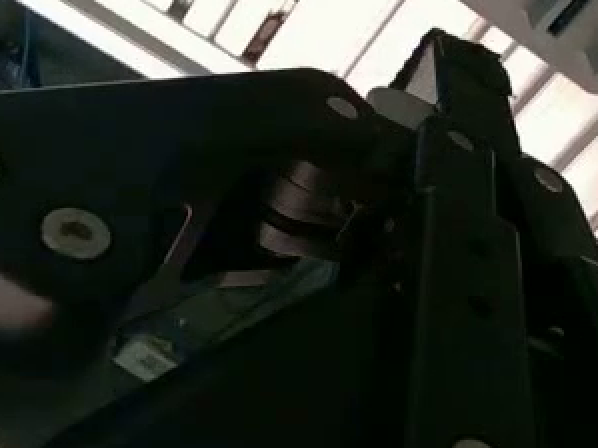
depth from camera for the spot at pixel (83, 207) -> approximately 8.3 centimetres
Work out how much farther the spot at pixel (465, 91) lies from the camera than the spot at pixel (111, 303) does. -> approximately 6.7 centimetres
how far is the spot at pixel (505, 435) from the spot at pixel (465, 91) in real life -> approximately 8.4 centimetres
